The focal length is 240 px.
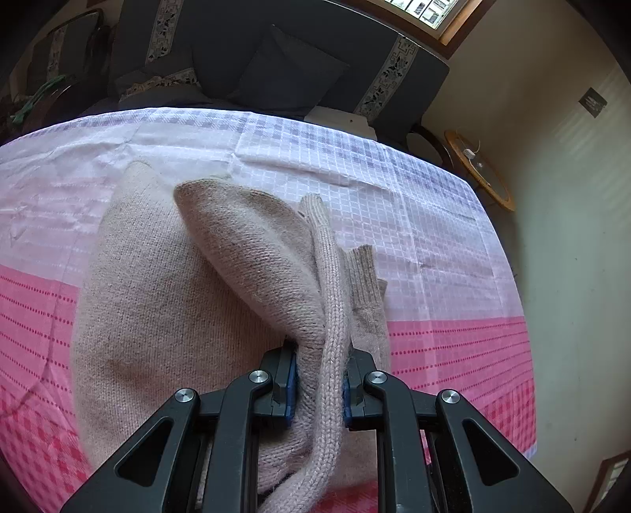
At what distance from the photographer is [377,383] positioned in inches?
2.92

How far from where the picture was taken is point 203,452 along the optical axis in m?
0.055

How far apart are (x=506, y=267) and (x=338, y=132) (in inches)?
16.93

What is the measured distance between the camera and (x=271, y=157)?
0.898 ft

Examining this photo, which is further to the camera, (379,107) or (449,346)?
(379,107)

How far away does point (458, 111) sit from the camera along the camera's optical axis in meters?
1.002

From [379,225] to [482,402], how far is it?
284 millimetres

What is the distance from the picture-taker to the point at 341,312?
101 mm

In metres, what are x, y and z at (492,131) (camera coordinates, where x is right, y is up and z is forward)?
(1.141, 0.870, 1.069)

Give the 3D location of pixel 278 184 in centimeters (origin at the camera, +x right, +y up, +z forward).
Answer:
(-4.2, 9.2, 25.9)

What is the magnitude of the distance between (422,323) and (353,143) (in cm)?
28.9

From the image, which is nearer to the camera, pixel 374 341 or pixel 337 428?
pixel 337 428

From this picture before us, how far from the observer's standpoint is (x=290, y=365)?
87 millimetres

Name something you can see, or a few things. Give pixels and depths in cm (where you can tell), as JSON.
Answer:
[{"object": "small round wooden side table", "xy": [479, 173], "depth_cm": 84.6}, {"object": "beige knit sweater", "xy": [157, 316], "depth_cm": 11.3}, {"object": "dark sofa", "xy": [226, 39]}]

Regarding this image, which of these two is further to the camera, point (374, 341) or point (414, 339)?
point (414, 339)

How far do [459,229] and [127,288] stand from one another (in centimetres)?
44.7

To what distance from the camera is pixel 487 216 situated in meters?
0.450

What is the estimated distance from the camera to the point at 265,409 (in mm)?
67
